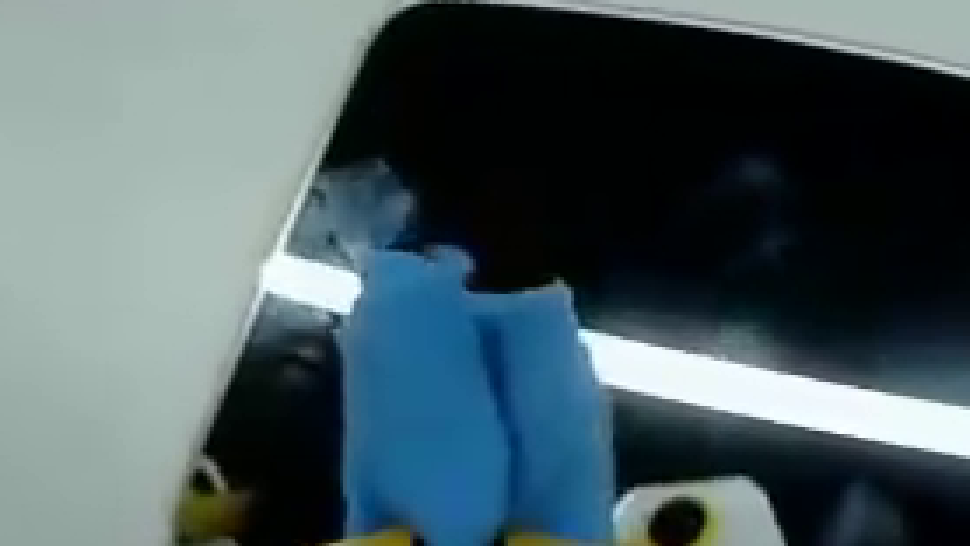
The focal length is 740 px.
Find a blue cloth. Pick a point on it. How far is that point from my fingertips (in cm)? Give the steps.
Where the fingertips would meet: at (483, 508), depth ≈ 12.8 cm
Blue cloth: at (470, 418), depth ≈ 11.1 cm
Forward = object depth − fingertip depth = 11.1 − 12.8 = -1.7 cm
Right of the fingertips ≈ -0.4 cm
Down from the fingertips ≈ -2.3 cm
Straight-line distance = √(forward² + right² + down²) = √((-1.7)² + (-0.4)² + (-2.3)²) = 2.9 cm
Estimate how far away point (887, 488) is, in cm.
10.6
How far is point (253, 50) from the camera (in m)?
0.208
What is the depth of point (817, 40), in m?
0.148
